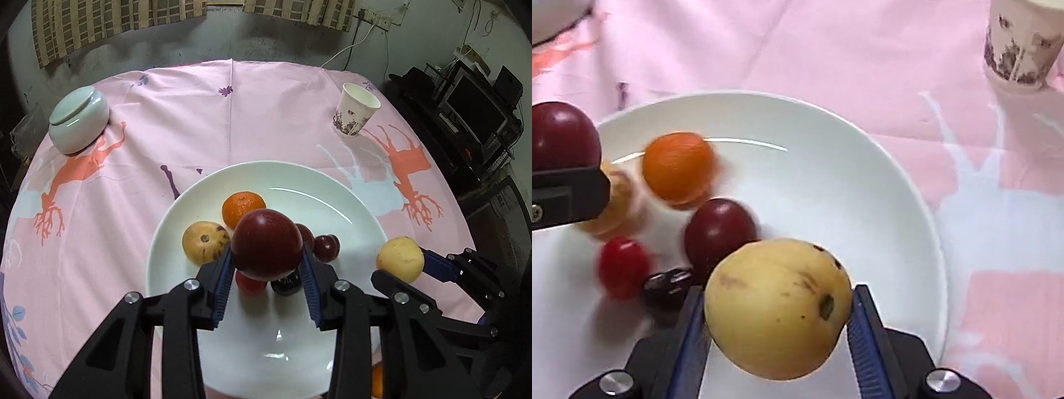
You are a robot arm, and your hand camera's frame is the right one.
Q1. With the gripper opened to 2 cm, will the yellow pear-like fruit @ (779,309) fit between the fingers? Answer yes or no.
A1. No

